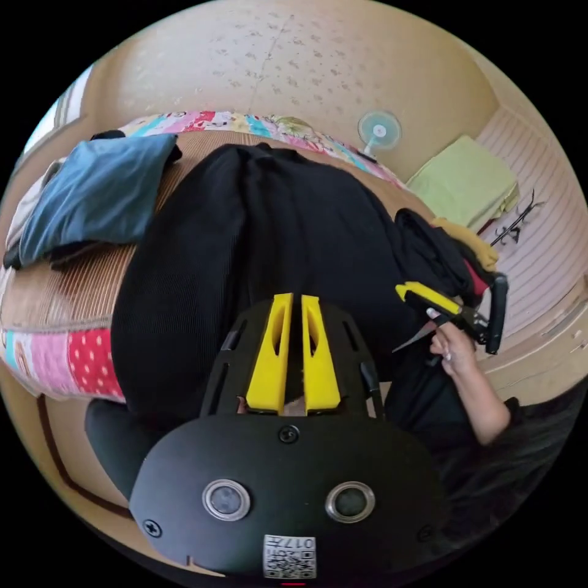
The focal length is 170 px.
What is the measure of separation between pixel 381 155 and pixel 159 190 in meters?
2.14

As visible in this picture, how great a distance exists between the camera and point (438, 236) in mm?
414

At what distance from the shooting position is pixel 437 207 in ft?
4.91

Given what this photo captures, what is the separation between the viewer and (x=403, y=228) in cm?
45.7

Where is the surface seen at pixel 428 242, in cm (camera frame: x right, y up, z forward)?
(39.7, 17.1, 41.2)

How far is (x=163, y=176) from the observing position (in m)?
0.25

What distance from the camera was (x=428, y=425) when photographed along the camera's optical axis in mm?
294

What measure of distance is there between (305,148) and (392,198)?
0.51m

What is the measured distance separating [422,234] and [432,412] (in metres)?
0.51

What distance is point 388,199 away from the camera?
2.142 feet

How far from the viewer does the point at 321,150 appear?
78.0cm

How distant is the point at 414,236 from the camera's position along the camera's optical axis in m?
0.44

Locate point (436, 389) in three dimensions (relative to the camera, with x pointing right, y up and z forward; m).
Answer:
(0.384, -0.244, 0.341)

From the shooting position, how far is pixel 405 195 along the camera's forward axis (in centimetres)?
90.2

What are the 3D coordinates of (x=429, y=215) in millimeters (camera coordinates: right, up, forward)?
(914, 579, 886)
